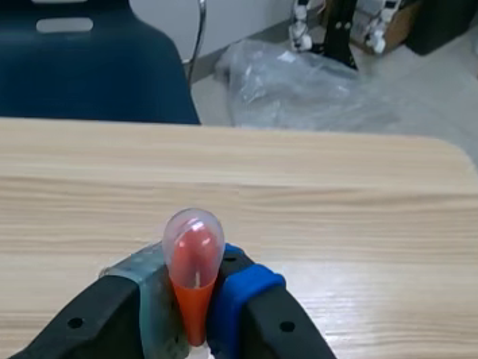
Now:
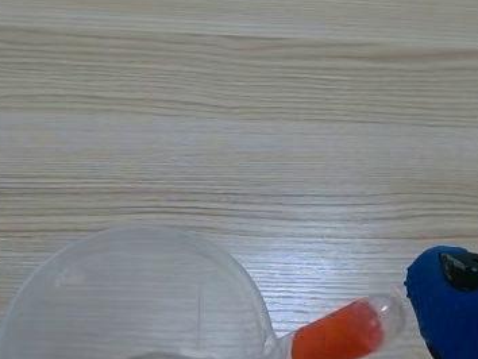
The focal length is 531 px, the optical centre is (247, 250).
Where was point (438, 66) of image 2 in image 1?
[409, 209]
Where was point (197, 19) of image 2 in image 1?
[215, 171]
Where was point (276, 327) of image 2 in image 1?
out of view
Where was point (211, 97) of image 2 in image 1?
[227, 241]
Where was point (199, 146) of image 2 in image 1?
hidden
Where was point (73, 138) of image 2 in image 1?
hidden
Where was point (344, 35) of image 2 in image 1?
[333, 183]
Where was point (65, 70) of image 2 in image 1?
[111, 218]
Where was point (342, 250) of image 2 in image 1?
out of view
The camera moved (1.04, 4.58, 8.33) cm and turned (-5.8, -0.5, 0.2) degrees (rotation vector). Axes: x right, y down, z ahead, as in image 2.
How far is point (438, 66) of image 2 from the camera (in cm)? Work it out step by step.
Match in image 1: (409, 209)
Lens distortion: small
With the camera's turn undone = (409, 209) rotated by (5.8, 0.5, -0.2) degrees = (416, 154)
Parallax in y = 154 - 66 = 88 px
Pixels from centre = 154 - 250 = -96 px
Depth = (focal length * move down - pixels from centre * move ahead) / parallax = (531 * 4.58 - (-96) * 8.33) / 88 = (2431.98 - (-799.68)) / 88 = 3231.66 / 88 = 36.7 cm
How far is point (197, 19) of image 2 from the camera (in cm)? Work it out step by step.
Match in image 1: (215, 171)
Lens distortion: small
With the camera's turn undone = (215, 171) rotated by (5.8, 0.5, -0.2) degrees = (219, 115)
Parallax in y = 115 - 19 = 96 px
Pixels from centre = 115 - 250 = -135 px
Depth = (focal length * move down - pixels from centre * move ahead) / parallax = (531 * 4.58 - (-135) * 8.33) / 96 = (2431.98 - (-1124.55)) / 96 = 3556.53 / 96 = 37.0 cm
